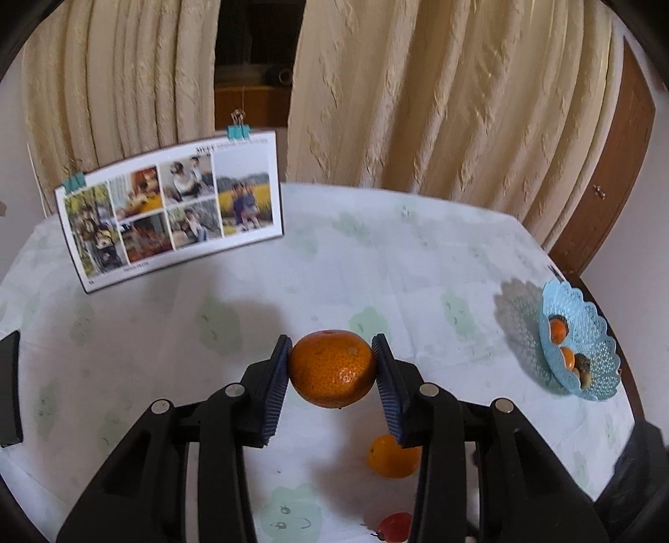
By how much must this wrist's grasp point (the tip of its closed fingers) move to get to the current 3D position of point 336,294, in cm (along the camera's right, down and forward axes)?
(0.5, -1.4, 15.7)

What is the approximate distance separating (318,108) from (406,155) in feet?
0.837

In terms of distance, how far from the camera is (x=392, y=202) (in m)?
0.433

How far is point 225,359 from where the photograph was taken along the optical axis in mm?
211

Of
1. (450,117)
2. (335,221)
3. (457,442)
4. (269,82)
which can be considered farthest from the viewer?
(450,117)

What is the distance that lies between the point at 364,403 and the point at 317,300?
120mm

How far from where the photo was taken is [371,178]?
0.585 m

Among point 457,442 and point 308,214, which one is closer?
point 457,442

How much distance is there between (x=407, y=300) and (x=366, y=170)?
0.389 metres

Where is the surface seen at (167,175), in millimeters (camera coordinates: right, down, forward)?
(-184, -113, 229)

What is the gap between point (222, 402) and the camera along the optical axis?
0.222 ft

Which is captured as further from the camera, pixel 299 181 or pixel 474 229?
pixel 299 181

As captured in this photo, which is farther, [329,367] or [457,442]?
[329,367]

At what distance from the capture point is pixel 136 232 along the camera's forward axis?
0.767 ft

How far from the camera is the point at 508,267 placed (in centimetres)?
38.4

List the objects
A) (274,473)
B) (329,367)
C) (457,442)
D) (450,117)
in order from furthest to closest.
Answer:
(450,117)
(274,473)
(329,367)
(457,442)

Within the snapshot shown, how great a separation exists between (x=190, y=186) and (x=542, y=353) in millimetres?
503

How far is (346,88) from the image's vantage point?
18.49 inches

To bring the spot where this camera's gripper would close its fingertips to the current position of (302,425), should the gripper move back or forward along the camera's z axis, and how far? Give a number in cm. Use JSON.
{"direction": "forward", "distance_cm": 5.1}

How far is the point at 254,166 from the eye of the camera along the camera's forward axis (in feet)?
0.923

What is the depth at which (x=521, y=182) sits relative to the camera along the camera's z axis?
2.290 ft

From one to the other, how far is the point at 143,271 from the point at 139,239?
0.136 feet

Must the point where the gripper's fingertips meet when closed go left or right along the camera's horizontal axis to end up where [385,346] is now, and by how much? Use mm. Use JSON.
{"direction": "right", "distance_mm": 24}

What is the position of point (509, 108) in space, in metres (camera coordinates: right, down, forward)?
(0.562, -0.528, 0.534)

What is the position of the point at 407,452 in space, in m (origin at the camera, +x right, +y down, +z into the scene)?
(0.055, 0.128, 0.149)

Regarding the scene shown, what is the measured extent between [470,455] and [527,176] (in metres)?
0.924

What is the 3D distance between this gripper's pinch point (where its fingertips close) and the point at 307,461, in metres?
0.115
